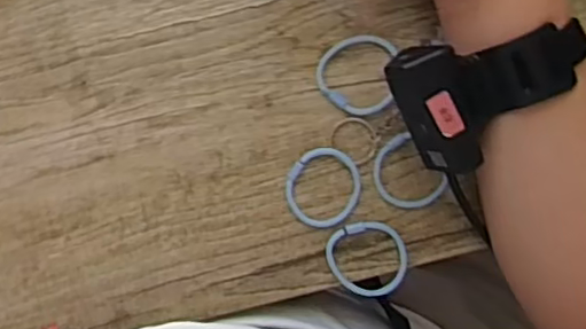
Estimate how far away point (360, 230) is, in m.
0.43
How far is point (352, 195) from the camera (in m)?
0.44
